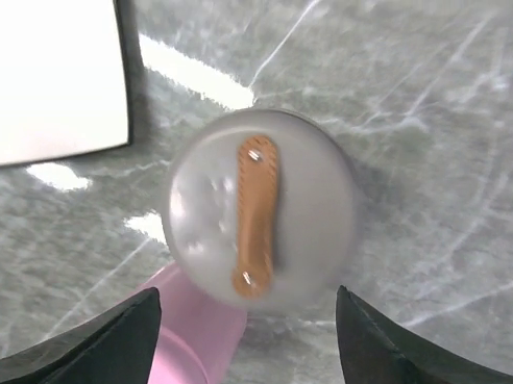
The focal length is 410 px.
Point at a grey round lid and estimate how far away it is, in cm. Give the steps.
Position in the image: (313, 233)
Edge pixels: (259, 109), (259, 308)
Size in the image = 308 - 109 = 199 px
True size ~ 10.3 cm
Distance from the camera = focal length * true size / size in the image = 410 * 10.3 / 199 = 21.2 cm
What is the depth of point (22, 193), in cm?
40.4
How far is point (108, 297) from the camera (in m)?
0.42
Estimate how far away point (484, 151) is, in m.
0.33
